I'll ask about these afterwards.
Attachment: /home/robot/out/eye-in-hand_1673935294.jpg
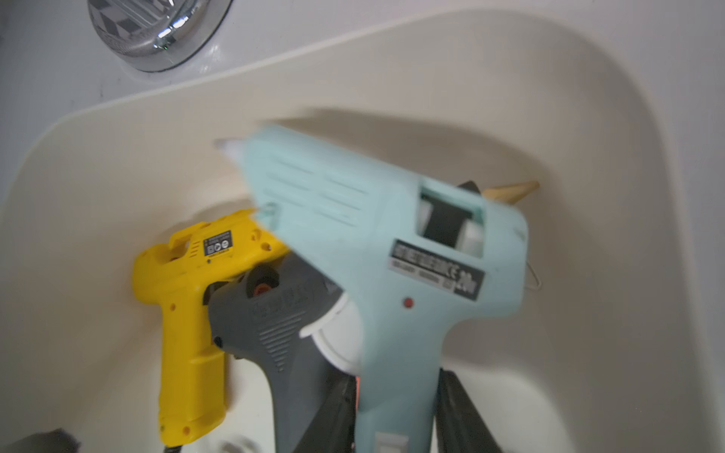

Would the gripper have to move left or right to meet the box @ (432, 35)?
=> right
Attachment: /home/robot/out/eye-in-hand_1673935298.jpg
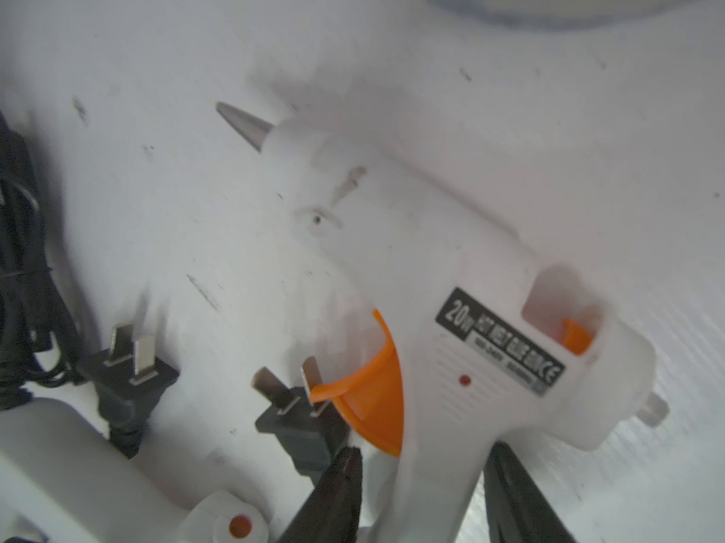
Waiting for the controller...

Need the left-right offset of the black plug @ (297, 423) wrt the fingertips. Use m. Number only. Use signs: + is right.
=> -0.033
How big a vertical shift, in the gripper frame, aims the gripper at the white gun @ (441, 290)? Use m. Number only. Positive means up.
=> 0.055
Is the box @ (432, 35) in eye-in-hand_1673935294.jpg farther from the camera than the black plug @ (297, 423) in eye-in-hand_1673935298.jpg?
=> nope
